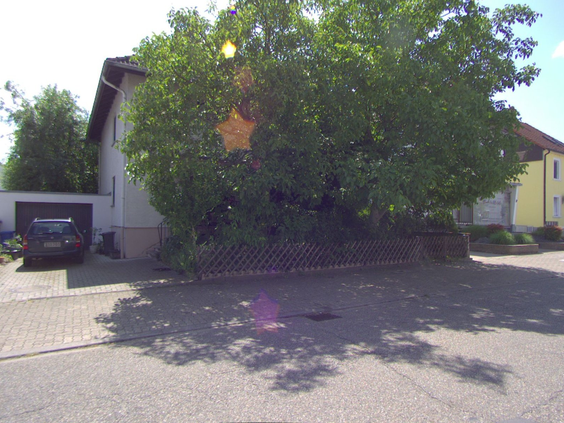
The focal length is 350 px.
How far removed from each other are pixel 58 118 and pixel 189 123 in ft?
48.3

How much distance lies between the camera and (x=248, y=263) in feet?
29.7

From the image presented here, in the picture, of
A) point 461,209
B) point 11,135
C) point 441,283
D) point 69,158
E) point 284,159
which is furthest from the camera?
point 461,209

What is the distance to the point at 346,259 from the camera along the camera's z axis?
1084 centimetres

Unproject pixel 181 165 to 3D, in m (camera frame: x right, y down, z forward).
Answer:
(-2.26, -0.97, 7.63)

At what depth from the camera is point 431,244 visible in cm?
1310

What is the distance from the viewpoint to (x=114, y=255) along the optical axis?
11.6 meters

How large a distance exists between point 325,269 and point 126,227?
728cm

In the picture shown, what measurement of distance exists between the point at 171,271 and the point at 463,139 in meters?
7.95

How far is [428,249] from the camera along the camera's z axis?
42.9ft

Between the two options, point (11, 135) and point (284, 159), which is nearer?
point (284, 159)

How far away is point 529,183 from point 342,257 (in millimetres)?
27071

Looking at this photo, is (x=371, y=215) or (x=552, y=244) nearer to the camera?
(x=371, y=215)

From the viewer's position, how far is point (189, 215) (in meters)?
8.67

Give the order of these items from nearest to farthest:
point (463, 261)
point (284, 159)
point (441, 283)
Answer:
point (441, 283)
point (284, 159)
point (463, 261)

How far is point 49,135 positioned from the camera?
18923 millimetres

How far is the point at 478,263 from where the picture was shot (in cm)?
1220

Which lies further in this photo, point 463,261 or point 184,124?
point 463,261

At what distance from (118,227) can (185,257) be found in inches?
195

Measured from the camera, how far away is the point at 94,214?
15.7 m

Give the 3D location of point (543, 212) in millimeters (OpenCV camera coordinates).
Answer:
(21648, 113, 30117)

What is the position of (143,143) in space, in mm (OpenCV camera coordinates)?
(-3246, -1517, 7951)

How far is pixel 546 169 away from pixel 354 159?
29.7 metres
